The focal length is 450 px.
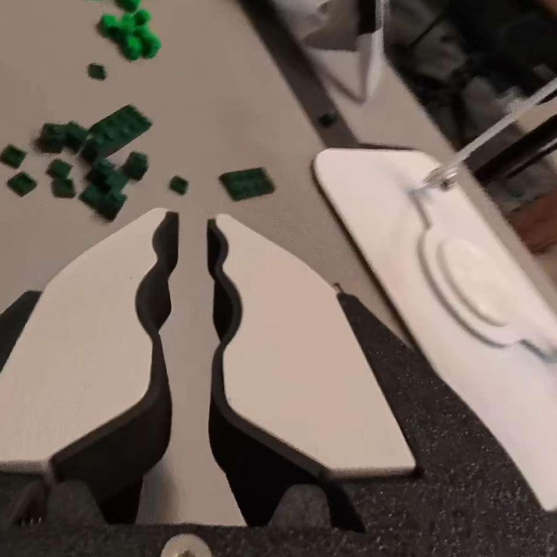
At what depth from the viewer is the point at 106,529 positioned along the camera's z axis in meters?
0.05

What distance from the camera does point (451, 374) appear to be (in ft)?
0.87

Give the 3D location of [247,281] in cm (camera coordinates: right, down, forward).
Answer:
(-0.8, 0.0, 9.9)

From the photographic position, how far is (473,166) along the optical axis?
8.167 feet

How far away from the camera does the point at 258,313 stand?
0.09m

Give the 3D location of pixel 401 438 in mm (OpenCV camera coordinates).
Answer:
(16, 23, 73)

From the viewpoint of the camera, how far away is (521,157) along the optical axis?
69.76 inches

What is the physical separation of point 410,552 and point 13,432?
5.5 cm

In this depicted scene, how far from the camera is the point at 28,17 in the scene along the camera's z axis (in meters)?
0.20

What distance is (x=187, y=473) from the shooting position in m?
0.15

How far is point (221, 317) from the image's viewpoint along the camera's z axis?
0.10 meters

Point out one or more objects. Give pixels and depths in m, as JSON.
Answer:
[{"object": "flat dark green plate", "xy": [246, 182], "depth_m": 0.241}, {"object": "stand", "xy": [468, 307], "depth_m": 0.301}]
